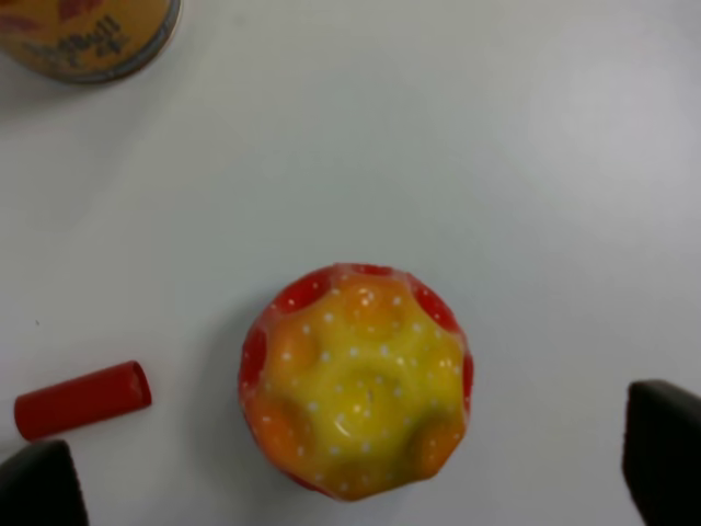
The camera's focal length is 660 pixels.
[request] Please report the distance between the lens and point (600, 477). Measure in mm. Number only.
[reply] 230
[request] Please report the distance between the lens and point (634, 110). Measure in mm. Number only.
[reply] 233
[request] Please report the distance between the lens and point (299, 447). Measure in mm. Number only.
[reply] 169
